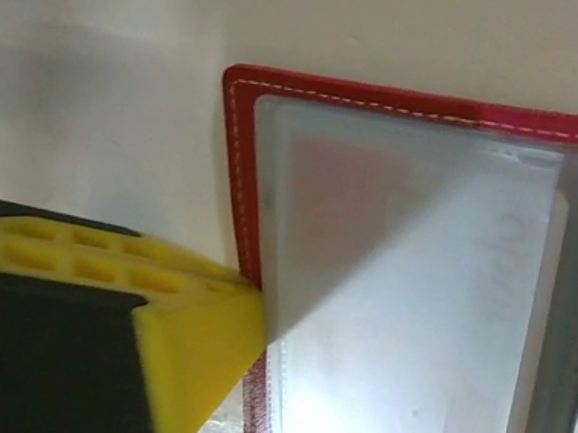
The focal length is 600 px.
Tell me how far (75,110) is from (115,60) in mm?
27

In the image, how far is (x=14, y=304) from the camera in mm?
105

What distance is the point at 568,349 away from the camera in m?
0.095

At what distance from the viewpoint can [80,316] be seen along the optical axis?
0.109m

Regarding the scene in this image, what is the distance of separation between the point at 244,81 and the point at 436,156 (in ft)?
0.159

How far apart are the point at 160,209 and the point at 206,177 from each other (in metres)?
0.023

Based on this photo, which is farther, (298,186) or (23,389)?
(298,186)

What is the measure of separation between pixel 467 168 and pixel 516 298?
0.079 ft

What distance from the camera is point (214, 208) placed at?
0.153 meters

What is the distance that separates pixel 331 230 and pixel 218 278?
32 millimetres

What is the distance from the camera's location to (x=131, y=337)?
0.112 metres

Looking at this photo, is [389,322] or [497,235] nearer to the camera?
[497,235]

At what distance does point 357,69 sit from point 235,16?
0.107ft

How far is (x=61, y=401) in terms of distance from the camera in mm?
112

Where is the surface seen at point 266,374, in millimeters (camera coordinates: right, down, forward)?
(-6, 41, 154)

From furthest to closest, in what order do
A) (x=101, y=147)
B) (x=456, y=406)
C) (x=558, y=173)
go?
(x=101, y=147), (x=456, y=406), (x=558, y=173)

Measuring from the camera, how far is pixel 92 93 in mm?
175

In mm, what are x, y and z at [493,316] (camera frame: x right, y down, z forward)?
(37, 18, 104)

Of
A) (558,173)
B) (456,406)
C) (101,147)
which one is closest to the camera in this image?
(558,173)

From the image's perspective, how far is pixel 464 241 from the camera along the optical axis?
4.16 inches

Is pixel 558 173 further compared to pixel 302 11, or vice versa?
pixel 302 11

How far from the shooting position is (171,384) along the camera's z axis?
0.118 m

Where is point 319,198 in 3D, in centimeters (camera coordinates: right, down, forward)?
(0.7, -0.4, 12.7)
